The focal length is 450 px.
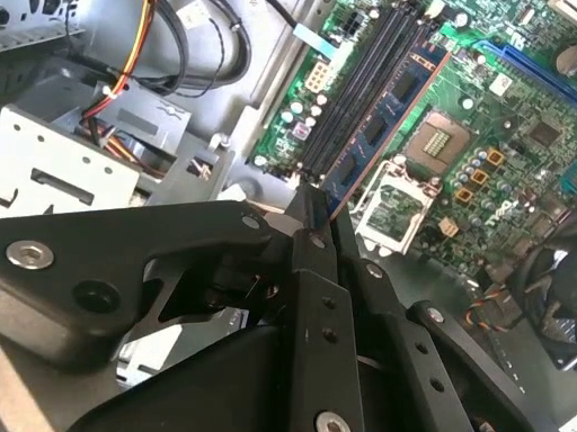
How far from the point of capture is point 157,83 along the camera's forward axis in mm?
318

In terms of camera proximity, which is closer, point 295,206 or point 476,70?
point 295,206

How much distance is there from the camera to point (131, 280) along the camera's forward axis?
7.5cm

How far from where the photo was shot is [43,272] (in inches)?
2.69

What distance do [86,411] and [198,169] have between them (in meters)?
0.251

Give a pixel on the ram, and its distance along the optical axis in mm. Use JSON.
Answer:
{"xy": [389, 115], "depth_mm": 145}

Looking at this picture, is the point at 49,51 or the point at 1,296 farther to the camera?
the point at 49,51

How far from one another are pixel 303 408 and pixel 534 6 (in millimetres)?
328

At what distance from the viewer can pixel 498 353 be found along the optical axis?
0.328 m

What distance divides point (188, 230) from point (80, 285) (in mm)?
29

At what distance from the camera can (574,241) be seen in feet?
0.976

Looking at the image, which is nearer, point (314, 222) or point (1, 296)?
point (1, 296)

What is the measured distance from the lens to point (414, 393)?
0.076m

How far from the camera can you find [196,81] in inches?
12.84

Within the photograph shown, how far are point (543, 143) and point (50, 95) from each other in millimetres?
347

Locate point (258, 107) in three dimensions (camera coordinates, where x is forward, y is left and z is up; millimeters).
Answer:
(346, 23, 84)

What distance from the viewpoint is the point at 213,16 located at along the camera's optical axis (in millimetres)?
313

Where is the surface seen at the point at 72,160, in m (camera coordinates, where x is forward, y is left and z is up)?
(0.201, 0.096, 0.025)
